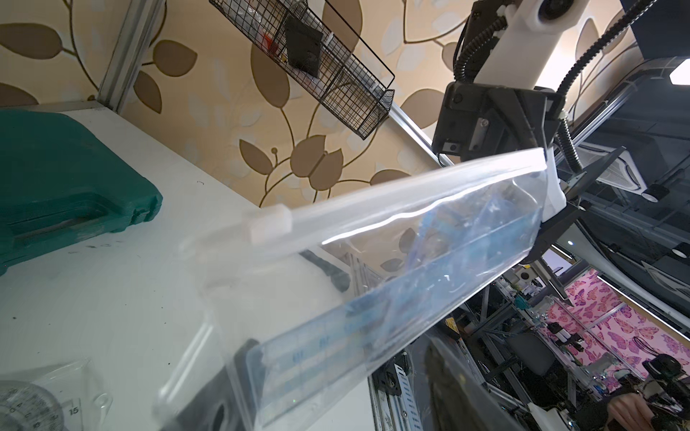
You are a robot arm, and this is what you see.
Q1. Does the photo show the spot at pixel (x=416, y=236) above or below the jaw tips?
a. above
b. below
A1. a

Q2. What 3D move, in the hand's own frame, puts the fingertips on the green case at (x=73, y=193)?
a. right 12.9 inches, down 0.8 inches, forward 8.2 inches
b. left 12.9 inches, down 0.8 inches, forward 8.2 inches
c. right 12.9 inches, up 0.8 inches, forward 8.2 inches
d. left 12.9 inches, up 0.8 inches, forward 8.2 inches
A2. b

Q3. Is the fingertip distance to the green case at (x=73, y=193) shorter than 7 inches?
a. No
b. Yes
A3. a

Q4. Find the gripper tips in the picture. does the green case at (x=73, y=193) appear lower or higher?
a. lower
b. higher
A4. b

